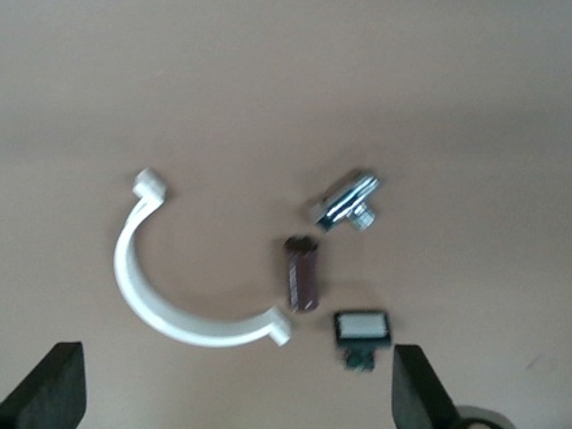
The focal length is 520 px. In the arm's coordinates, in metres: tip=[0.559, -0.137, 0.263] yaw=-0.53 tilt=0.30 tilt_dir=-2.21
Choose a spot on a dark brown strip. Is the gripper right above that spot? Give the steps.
Dark brown strip: at (301, 274)
Where the gripper would land: (268, 128)
Error right in the image ~ 0.026 m
Error up in the image ~ -0.118 m
Image right, in the arm's axes = (cos(yaw), sin(yaw)) = (cos(-0.53), sin(-0.53)) = (0.863, -0.506)
Image up, in the arm's axes = (-sin(yaw), cos(yaw)) = (0.506, 0.863)
Move = error right * image right + error up * image up = 0.026 * (0.863, -0.506) + (-0.118) * (0.506, 0.863) = (-0.037, -0.115) m
New position = tip + move = (0.559, -0.137) + (-0.037, -0.115) = (0.522, -0.252) m
Length of the move = sqrt((-0.037)**2 + (-0.115)**2) = 0.121 m
Lined up (within 0.02 m)? 0.121 >= 0.02, so no
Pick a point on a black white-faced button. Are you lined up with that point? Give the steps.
Black white-faced button: at (363, 329)
Where the gripper would land: (268, 128)
Error right in the image ~ 0.081 m
Error up in the image ~ -0.178 m
Image right, in the arm's axes = (cos(yaw), sin(yaw)) = (cos(-0.53), sin(-0.53)) = (0.863, -0.506)
Image up, in the arm's axes = (-sin(yaw), cos(yaw)) = (0.506, 0.863)
Move = error right * image right + error up * image up = 0.081 * (0.863, -0.506) + (-0.178) * (0.506, 0.863) = (-0.020, -0.195) m
New position = tip + move = (0.559, -0.137) + (-0.020, -0.195) = (0.539, -0.332) m
Length of the move = sqrt((-0.020)**2 + (-0.195)**2) = 0.196 m
Lined up (within 0.02 m)? 0.196 >= 0.02, so no
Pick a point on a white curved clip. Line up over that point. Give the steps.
White curved clip: at (150, 308)
Where the gripper would land: (268, 128)
Error right in the image ~ -0.108 m
Error up in the image ~ -0.164 m
Image right, in the arm's axes = (cos(yaw), sin(yaw)) = (cos(-0.53), sin(-0.53)) = (0.863, -0.506)
Image up, in the arm's axes = (-sin(yaw), cos(yaw)) = (0.506, 0.863)
Move = error right * image right + error up * image up = -0.108 * (0.863, -0.506) + (-0.164) * (0.506, 0.863) = (-0.176, -0.087) m
New position = tip + move = (0.559, -0.137) + (-0.176, -0.087) = (0.383, -0.224) m
Length of the move = sqrt((-0.176)**2 + (-0.087)**2) = 0.196 m
Lined up before the move (within 0.02 m)? 0.196 >= 0.02, so no
